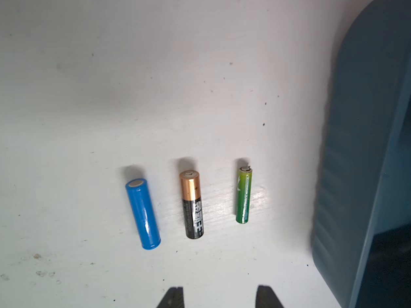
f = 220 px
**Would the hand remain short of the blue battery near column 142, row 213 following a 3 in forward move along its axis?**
No.

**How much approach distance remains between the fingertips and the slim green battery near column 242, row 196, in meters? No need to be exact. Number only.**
0.08

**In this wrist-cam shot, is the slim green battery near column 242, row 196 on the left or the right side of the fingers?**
right

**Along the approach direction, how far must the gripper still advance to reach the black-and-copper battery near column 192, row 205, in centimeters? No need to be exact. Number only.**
6

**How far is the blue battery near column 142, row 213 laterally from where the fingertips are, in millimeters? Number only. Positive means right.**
-54

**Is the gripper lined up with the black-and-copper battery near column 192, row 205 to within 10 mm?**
No.

